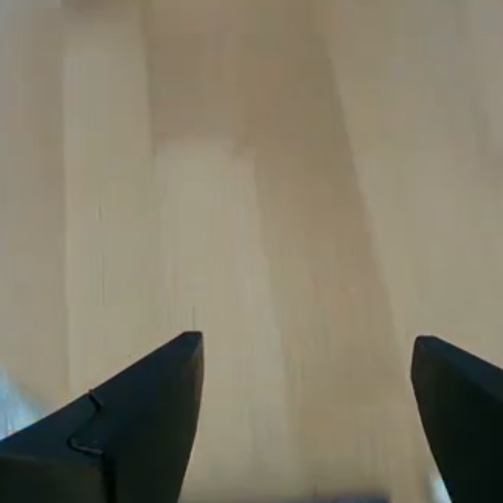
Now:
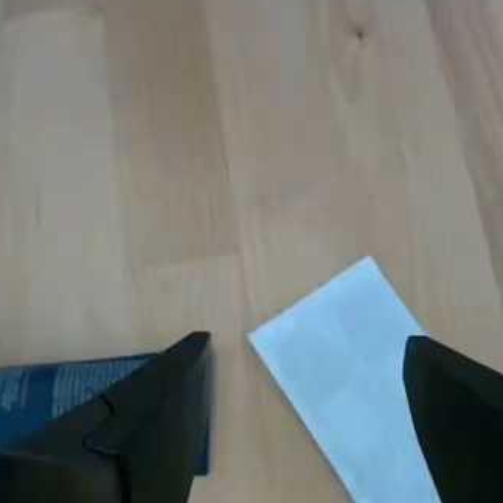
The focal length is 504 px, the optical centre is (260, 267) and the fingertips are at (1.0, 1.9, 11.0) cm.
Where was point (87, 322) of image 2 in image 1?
[249, 457]
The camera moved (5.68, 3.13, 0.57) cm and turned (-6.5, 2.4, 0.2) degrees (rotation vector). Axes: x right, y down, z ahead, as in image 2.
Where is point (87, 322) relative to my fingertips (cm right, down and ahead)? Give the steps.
In image 1: (249, 457)
Lens distortion: small
Without the rotation = (249, 457) rotated by (6.5, -2.4, -0.2) degrees = (229, 394)
Shift in x = 229 - 87 = 142 px
Pixels from centre = 229 - 260 = -31 px
Depth = (focal length * move right - pixels from centre * move ahead) / shift = (504 * 5.68 - (-31) * 0.57) / 142 = (2862.72 - (-17.67)) / 142 = 2880.39 / 142 = 20.3 cm
Right of the camera = (x - centre x) * depth / focal length = (87 - 260) * 20.3 / 504 = -7.0 cm
Down from the camera = (y - centre y) * depth / focal length = (322 - 267) * 20.3 / 504 = 2.2 cm
From the fingertips = (right, down, depth) - fingertips = (-7.0, 2.2, 20.3) - (1.0, 1.9, 11.0) = (-8.0, 0.3, 9.3) cm
Between the fingers? no
